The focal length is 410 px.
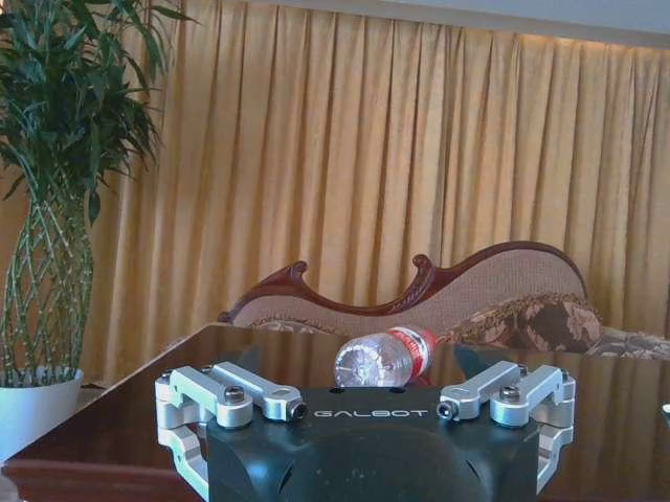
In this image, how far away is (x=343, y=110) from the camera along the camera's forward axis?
240.2 centimetres

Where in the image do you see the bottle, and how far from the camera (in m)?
[384,359], 0.390 m

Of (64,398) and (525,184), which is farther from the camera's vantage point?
(525,184)

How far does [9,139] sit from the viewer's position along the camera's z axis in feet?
5.11

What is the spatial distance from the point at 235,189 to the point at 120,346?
3.629 feet

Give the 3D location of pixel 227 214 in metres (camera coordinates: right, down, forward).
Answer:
(-0.632, -0.240, 2.386)

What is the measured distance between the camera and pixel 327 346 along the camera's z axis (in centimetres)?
58.6

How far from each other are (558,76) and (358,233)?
5.143 ft

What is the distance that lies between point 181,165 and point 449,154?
1.57 m

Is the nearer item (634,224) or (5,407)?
(5,407)

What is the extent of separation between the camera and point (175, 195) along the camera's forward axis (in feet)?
7.72

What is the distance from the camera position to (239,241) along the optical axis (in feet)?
7.82

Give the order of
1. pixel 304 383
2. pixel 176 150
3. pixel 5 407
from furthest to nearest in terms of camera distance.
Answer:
1. pixel 176 150
2. pixel 5 407
3. pixel 304 383

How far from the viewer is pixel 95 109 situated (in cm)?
161.3

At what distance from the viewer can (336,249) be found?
240.0 cm

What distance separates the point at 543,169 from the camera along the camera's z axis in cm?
251.6

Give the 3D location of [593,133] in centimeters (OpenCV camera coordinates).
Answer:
(157.3, -75.6, 250.7)

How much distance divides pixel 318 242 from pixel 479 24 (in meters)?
1.60
